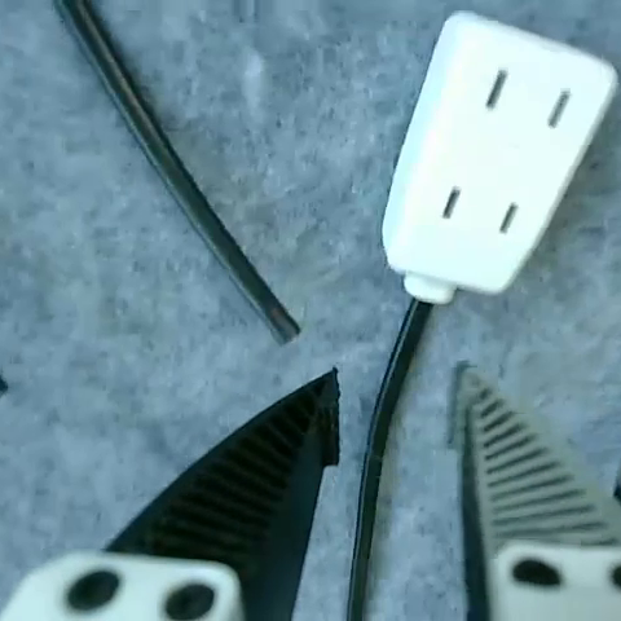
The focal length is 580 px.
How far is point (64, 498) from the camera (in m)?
0.157
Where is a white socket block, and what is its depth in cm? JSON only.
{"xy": [497, 155], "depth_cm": 10.1}
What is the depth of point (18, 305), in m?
0.130
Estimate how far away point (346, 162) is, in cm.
12.0
